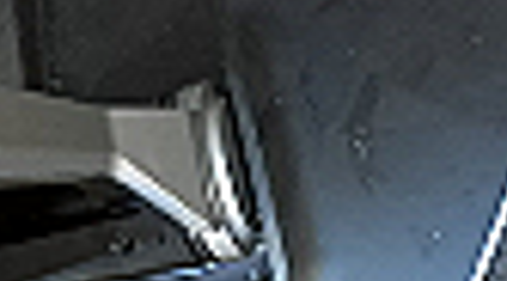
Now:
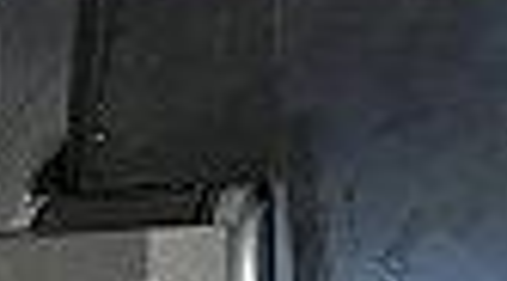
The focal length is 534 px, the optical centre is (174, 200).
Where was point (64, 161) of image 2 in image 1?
hidden
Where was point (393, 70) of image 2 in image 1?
out of view
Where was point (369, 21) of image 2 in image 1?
out of view
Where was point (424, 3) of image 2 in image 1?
out of view
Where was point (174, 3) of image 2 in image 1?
out of view
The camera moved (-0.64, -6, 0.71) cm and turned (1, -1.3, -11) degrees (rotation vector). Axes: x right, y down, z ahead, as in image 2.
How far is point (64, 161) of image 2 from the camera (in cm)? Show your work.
Match in image 1: hidden, so can't triangulate
Depth by eye: about 48.0 cm
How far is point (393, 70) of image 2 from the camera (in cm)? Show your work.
Match in image 1: out of view, so can't triangulate
Depth by eye: about 38.7 cm
